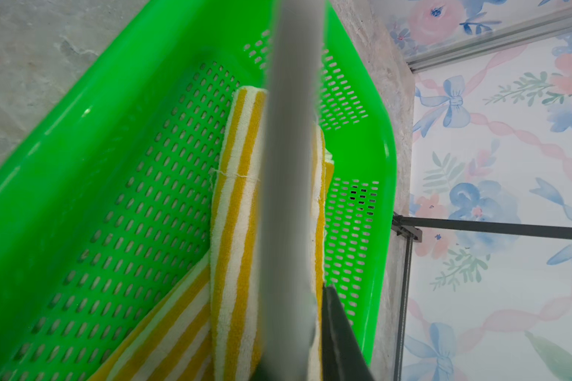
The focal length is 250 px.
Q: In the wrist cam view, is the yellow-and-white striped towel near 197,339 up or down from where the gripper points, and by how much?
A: Down by 3 inches
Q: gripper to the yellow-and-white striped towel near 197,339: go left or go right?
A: Left
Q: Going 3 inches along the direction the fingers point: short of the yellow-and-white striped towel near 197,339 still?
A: No
